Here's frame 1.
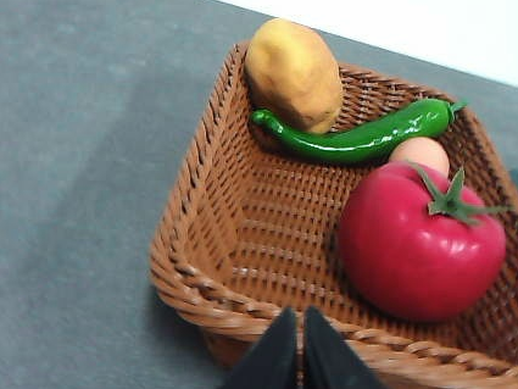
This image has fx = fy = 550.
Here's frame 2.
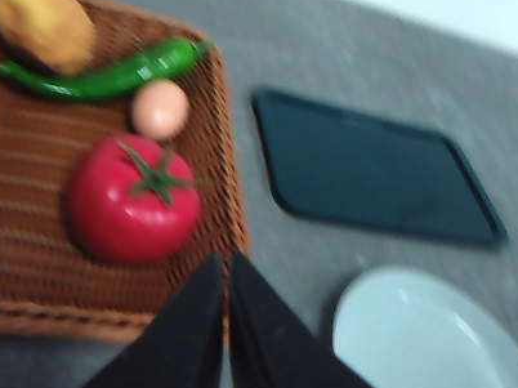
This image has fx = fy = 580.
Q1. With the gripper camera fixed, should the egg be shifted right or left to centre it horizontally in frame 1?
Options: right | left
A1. left

